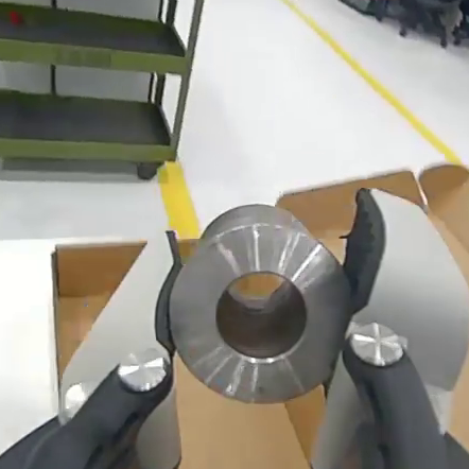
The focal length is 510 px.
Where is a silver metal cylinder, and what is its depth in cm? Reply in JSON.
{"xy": [260, 308], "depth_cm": 11.8}
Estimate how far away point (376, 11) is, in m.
3.91
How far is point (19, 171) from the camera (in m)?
1.65
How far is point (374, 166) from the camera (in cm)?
208.4
